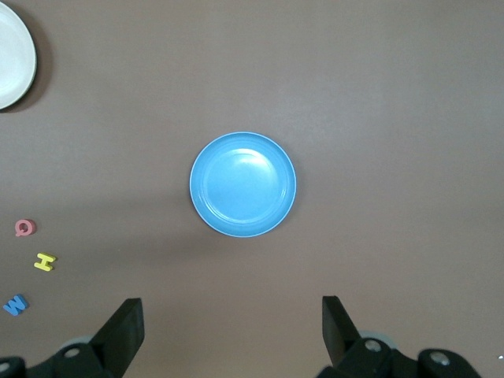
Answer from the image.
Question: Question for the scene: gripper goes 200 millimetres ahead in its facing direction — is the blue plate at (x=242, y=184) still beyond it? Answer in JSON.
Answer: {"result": true}

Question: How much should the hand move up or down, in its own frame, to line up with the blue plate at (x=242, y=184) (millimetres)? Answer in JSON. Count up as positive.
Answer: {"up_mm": 21}

